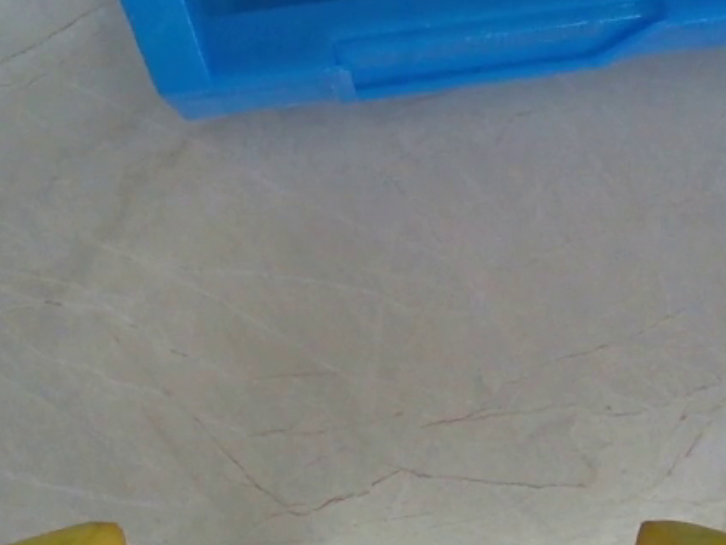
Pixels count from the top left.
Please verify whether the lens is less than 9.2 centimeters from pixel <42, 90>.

no

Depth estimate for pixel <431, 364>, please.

approx. 20.7 centimeters

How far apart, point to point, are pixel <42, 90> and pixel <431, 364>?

approx. 13.9 centimeters

